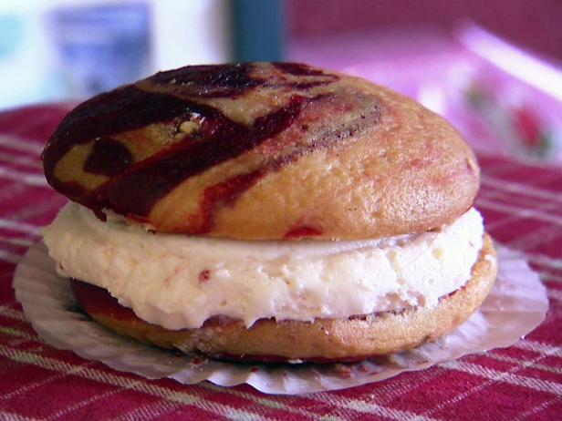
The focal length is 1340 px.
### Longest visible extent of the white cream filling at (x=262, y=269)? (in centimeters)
7.1 centimeters

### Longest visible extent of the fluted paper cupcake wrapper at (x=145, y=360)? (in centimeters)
8.9 centimeters

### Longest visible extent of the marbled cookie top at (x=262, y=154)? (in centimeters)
7.5 centimeters

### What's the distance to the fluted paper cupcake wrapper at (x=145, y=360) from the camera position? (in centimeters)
23.4 centimeters

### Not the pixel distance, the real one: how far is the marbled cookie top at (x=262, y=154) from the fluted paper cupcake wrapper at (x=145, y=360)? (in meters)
0.041 meters

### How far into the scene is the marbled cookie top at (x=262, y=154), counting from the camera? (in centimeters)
22.9 centimeters

